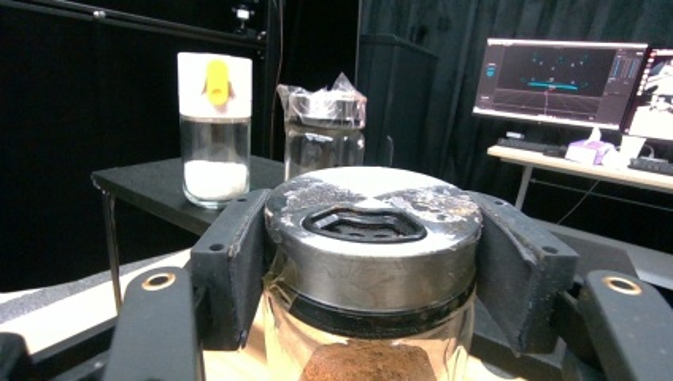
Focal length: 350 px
Judging by the image, how wide do you think the white-lidded jar at pixel x=213, y=75 is? Use inches.
2
Along whichever side is longest, how long is the white-lidded jar at pixel x=213, y=75? Use inches.
5
Camera-to-white-lidded jar at pixel x=213, y=75 range? Use inches.
10
